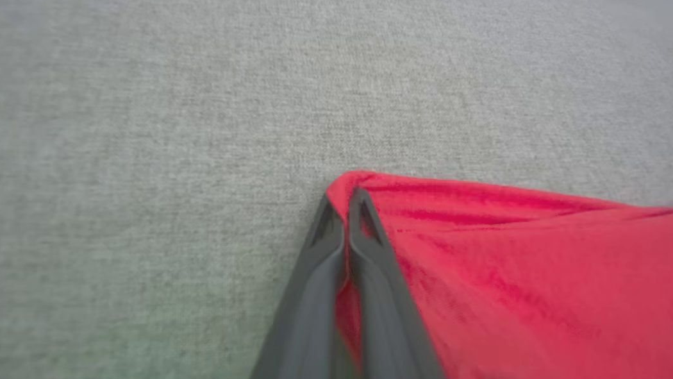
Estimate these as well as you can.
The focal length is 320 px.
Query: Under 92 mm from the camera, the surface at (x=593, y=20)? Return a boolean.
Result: False
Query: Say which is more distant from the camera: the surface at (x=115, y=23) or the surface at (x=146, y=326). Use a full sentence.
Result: Between the surface at (x=115, y=23) and the surface at (x=146, y=326), the more distant from the lens is the surface at (x=115, y=23).
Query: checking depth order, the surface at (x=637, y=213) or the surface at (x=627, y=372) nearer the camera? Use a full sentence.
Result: From the camera's viewpoint, the closer of the surface at (x=637, y=213) and the surface at (x=627, y=372) is the surface at (x=627, y=372).
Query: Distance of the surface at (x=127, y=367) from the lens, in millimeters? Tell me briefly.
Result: The depth of the surface at (x=127, y=367) is 79 mm.
